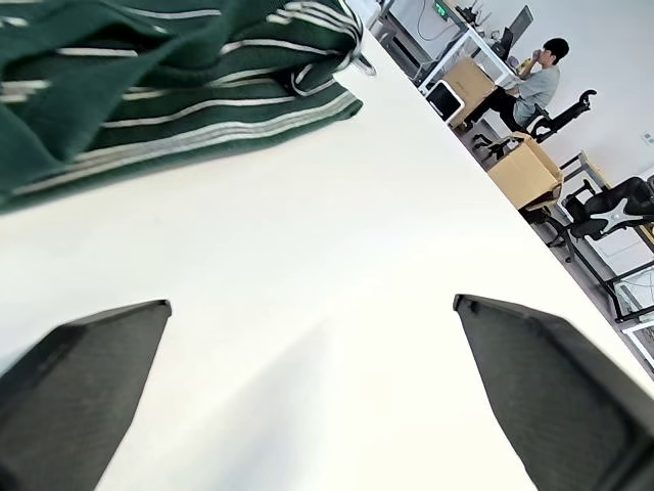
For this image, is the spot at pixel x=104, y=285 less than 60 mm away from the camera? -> nope
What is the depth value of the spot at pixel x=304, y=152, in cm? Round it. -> 23
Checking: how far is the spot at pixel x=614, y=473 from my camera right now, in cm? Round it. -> 5
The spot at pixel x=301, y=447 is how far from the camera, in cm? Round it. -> 12
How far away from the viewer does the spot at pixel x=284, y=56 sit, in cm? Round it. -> 22
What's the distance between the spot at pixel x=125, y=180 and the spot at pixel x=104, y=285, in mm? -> 52
